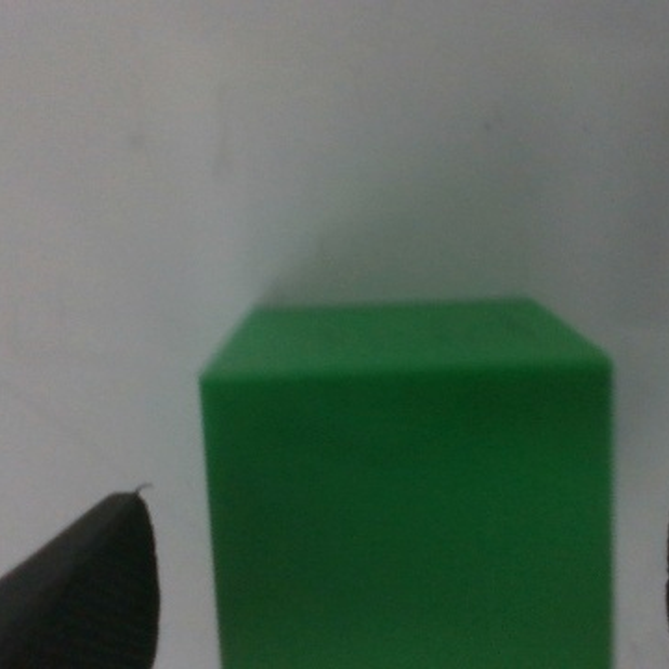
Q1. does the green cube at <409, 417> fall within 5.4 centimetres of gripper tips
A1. Yes

